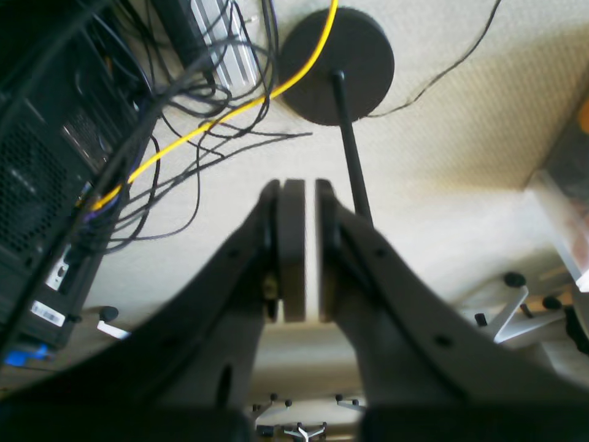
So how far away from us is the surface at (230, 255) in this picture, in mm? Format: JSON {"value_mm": 84}
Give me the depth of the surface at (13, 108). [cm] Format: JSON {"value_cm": 36.9}
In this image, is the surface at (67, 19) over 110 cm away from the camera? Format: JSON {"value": false}
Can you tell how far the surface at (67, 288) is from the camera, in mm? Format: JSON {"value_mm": 435}
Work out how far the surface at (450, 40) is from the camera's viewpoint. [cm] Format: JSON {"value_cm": 60.9}
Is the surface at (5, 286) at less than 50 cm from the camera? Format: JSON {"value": true}
